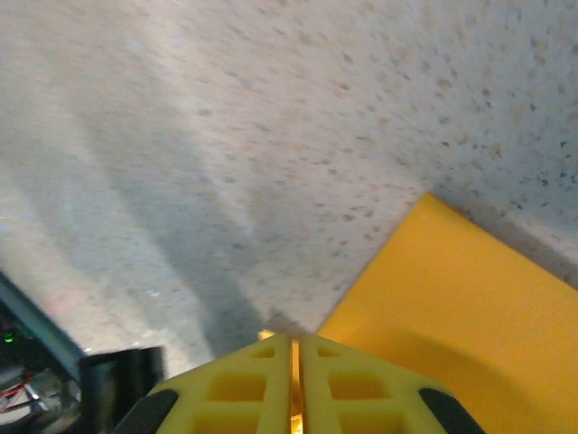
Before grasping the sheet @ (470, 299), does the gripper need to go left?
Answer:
Nope.
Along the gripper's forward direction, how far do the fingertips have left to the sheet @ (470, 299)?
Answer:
3.8 centimetres.
